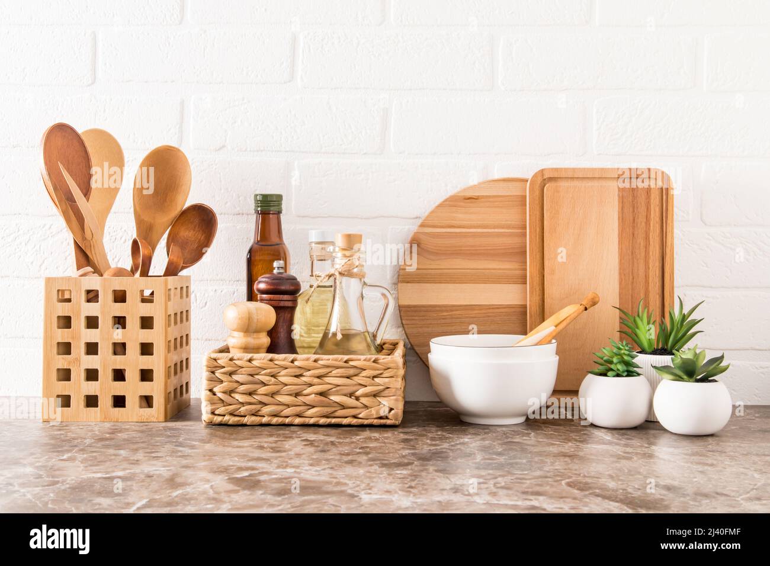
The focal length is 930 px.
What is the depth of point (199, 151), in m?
1.14
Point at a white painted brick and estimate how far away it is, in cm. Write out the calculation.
Position in the image: (597, 61)
Edges: (500, 63), (693, 61)
Span in pixels = √((693 − 500)² + (63 − 61)²) = 193 px
Actual span ≈ 23.2 cm
Distance from the camera = focal length × actual span / span in pixels = 930 × 23.2 / 193 = 111.8 cm
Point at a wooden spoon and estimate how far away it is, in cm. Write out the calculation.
Position in the image: (74, 164)
Edges: (58, 122), (82, 267)
Span in pixels = √((82 − 58)² + (267 − 122)²) = 147 px
Actual span ≈ 15.8 cm
Distance from the camera = focal length × actual span / span in pixels = 930 × 15.8 / 147 = 100.0 cm
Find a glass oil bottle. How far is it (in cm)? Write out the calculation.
Position in the image: (314, 295)
Edges: (305, 353), (325, 230)
Span in pixels = √((325 − 305)² + (353 − 230)²) = 125 px
Actual span ≈ 13.9 cm
Distance from the camera = focal length × actual span / span in pixels = 930 × 13.9 / 125 = 103.4 cm
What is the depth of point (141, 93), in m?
1.14
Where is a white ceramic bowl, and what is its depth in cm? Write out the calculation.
Position in the image: (493, 386)
Edges: (431, 382), (553, 389)
Span in pixels = √((553 − 431)² + (389 − 382)²) = 122 px
Actual span ≈ 12.6 cm
Distance from the camera = focal length × actual span / span in pixels = 930 × 12.6 / 122 = 96.0 cm
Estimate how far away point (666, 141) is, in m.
1.12
